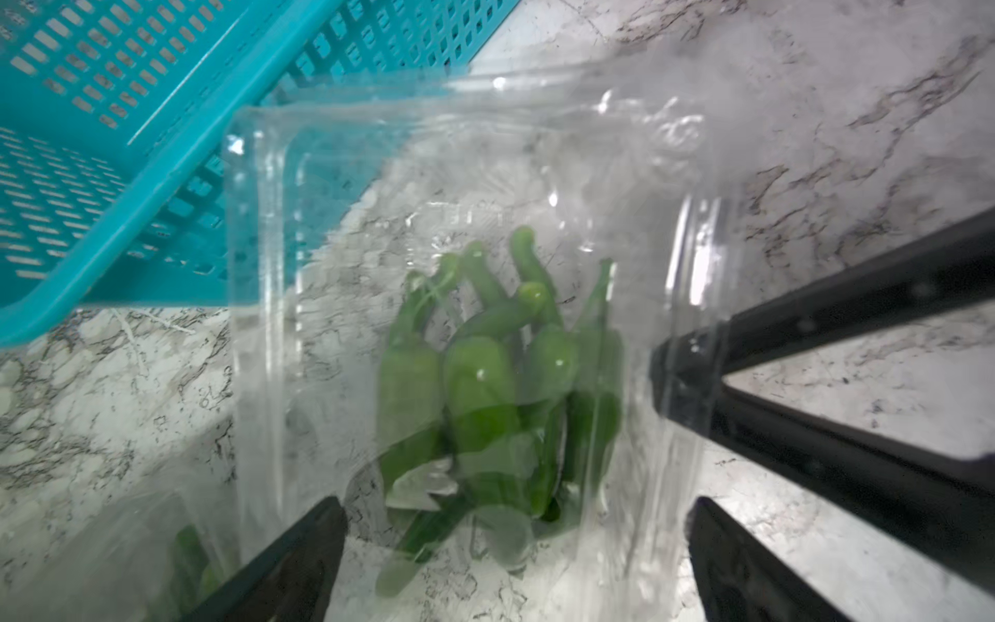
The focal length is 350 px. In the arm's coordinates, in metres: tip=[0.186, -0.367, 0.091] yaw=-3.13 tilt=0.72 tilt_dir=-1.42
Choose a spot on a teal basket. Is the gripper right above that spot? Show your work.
Teal basket: at (126, 79)
Going straight down, the gripper lands at: (526, 465)
Gap right in the image ≈ -0.287 m
Gap up in the image ≈ 0.244 m
Image right, in the arm's axes = (cos(yaw), sin(yaw)) = (cos(-3.13), sin(-3.13)) = (-1.000, -0.012)
Image up, in the arm's axes = (-sin(yaw), cos(yaw)) = (0.012, -1.000)
Move = gap right × image right + gap up × image up = -0.287 × (-1.000, -0.012) + 0.244 × (0.012, -1.000) = (0.290, -0.241) m
New position = tip + move = (0.186, -0.367) + (0.290, -0.241) = (0.476, -0.608) m
Distance to move = √(0.290² + (-0.241)²) = 0.377 m
Lined up (within 0.02 m)? 0.377 ≥ 0.02, so no
